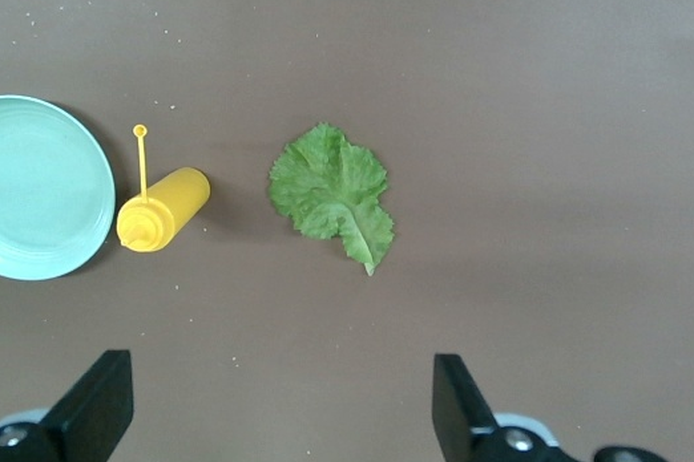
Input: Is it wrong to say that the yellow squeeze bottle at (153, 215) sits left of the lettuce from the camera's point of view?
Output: no
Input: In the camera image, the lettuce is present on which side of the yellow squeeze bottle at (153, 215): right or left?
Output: right
